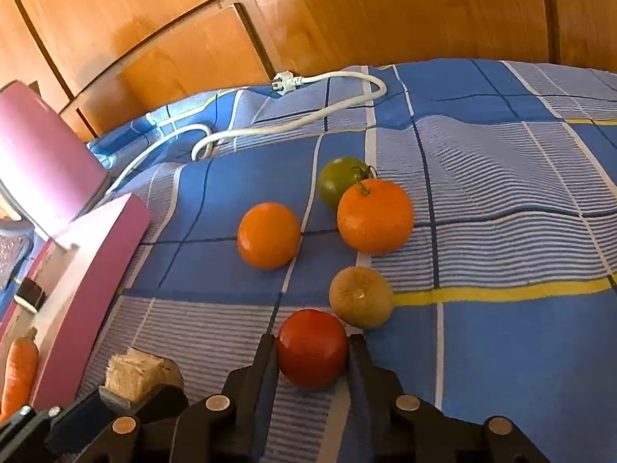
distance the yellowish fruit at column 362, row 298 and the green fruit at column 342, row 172 8.2 cm
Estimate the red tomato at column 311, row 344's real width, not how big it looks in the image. 2.6 cm
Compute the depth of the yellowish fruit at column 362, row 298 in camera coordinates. 12.2 cm
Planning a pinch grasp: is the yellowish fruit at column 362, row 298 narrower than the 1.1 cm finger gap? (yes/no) no
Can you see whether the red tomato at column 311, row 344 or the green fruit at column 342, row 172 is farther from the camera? the green fruit
